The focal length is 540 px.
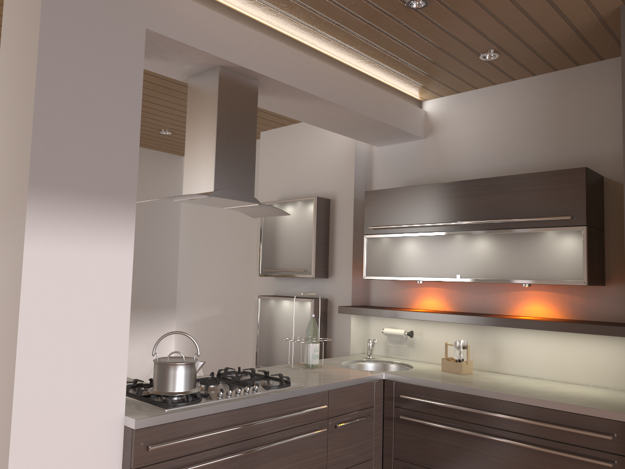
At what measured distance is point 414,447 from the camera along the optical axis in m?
2.99

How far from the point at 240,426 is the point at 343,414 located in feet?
2.46

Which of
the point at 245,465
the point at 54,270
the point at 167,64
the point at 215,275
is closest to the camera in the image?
the point at 54,270

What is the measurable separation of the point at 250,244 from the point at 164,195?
127 centimetres

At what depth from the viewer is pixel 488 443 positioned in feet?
8.91

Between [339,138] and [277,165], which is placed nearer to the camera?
[339,138]

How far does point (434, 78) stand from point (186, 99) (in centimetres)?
174

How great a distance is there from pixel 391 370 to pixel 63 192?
2.44 metres

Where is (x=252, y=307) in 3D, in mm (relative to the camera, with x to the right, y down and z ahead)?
(-531, 650, 4826)

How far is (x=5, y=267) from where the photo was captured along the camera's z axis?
192cm

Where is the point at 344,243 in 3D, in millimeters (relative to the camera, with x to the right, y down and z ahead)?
(235, 70, 3976)

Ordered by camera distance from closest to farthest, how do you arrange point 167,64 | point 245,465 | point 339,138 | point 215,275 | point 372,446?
1. point 245,465
2. point 167,64
3. point 372,446
4. point 339,138
5. point 215,275

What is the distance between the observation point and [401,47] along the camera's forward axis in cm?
292

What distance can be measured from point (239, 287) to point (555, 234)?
2933mm

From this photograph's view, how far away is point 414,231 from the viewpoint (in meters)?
3.39

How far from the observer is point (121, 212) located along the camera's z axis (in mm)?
2074

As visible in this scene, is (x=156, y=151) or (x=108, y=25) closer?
(x=108, y=25)

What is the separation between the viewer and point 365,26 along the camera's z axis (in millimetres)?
2691

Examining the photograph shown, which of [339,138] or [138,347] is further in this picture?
[138,347]

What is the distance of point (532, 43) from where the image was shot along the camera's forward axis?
2.82 metres

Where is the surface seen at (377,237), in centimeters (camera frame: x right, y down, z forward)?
(43, 2, 359)

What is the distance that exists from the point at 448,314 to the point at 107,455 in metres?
2.00

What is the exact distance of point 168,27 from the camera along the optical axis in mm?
2258
